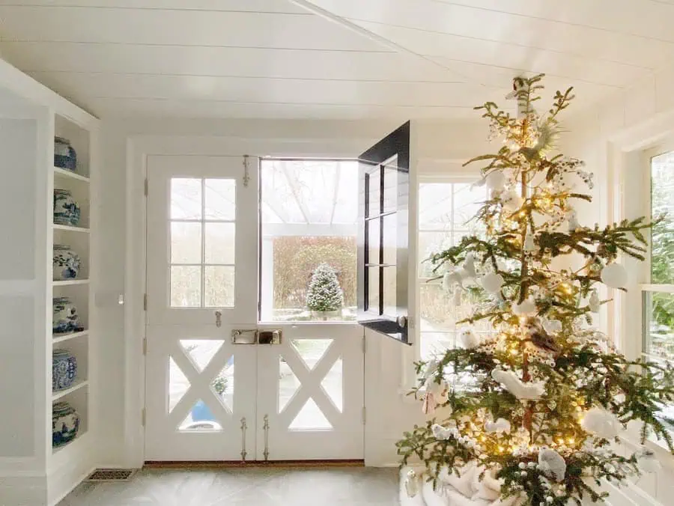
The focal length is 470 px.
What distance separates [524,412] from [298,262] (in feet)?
9.89

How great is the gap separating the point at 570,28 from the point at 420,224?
4.90ft

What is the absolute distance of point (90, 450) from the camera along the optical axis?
9.29ft

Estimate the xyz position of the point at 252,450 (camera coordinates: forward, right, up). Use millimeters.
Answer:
(2938, -536, -1249)

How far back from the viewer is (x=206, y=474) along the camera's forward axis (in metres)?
2.80

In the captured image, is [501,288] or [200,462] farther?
[200,462]

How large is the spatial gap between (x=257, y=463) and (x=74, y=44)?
2.54 meters

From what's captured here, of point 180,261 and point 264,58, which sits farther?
point 180,261

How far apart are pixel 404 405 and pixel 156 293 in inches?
67.5

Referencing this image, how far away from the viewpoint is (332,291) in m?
3.47

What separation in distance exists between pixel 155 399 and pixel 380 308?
61.2 inches

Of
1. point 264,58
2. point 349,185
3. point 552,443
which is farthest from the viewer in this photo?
point 349,185

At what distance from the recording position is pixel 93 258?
9.38 ft

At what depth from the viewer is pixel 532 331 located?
180cm

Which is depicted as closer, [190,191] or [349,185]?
[190,191]

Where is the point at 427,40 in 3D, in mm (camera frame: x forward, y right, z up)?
(1958, 379, 893)

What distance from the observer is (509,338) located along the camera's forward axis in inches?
74.0

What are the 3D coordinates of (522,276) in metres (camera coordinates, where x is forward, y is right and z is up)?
(1.82, 0.72, -0.09)

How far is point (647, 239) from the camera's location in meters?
2.18

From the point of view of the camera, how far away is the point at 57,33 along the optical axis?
2.17m

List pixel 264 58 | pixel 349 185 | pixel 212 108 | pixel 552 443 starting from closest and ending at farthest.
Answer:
pixel 552 443 < pixel 264 58 < pixel 212 108 < pixel 349 185

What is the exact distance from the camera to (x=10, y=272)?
2.42 meters

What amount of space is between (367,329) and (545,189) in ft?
4.82
